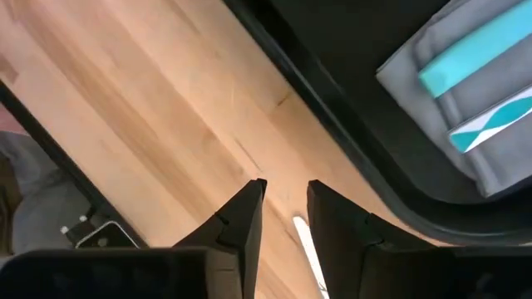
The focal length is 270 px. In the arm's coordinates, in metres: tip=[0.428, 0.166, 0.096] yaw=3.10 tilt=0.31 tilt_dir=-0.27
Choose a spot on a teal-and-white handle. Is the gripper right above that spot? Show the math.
Teal-and-white handle: pixel (477, 129)
Going straight down, the gripper lands at: (320, 138)
Gap right in the image: about 0.093 m
Gap up in the image: about 0.016 m
Image right, in the arm's axes = (cos(yaw), sin(yaw)) = (cos(3.10), sin(3.10)) = (-0.999, 0.042)
Image up, in the arm's axes = (-sin(yaw), cos(yaw)) = (-0.042, -0.999)
Move = gap right * image right + gap up * image up = 0.093 * (-0.999, 0.042) + 0.016 * (-0.042, -0.999) = (-0.094, -0.012) m
Goal = tip + move = (0.428, 0.166) + (-0.094, -0.012) = (0.334, 0.154) m
Distance to move = sqrt((-0.094)^2 + (-0.012)^2) = 0.095 m
Lined up (within 0.02 m)? 0.095 >= 0.02, so no
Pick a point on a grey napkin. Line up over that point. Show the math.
Grey napkin: pixel (495, 163)
Going straight down, the gripper lands at: (320, 138)
Gap right in the image: about 0.109 m
Gap up in the image: about -0.005 m
Image right, in the arm's axes = (cos(yaw), sin(yaw)) = (cos(3.10), sin(3.10)) = (-0.999, 0.042)
Image up, in the arm's axes = (-sin(yaw), cos(yaw)) = (-0.042, -0.999)
Move = gap right * image right + gap up * image up = 0.109 * (-0.999, 0.042) + (-0.005) * (-0.042, -0.999) = (-0.109, 0.010) m
Goal = tip + move = (0.428, 0.166) + (-0.109, 0.010) = (0.319, 0.176) m
Distance to move = sqrt((-0.109)^2 + 0.010^2) = 0.109 m
Lined up to begin with (within 0.02 m)? 0.109 >= 0.02, so no
